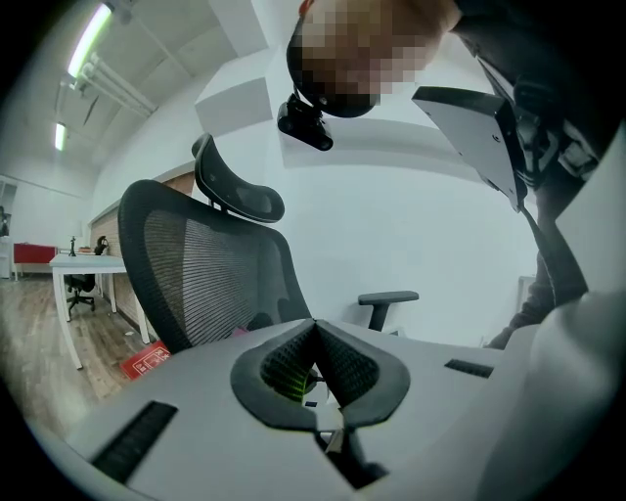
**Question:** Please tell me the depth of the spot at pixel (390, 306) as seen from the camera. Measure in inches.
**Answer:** Approximately 22.8 in.

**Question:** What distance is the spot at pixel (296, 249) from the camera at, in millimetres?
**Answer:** Approximately 662 mm.

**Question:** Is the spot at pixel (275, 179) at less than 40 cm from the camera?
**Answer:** Nope.

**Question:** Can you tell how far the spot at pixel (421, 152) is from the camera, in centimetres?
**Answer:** Approximately 58.7 cm.

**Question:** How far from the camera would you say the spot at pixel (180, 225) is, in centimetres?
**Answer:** Approximately 18.7 cm.

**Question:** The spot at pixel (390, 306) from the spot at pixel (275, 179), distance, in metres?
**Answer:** Approximately 0.756 m.

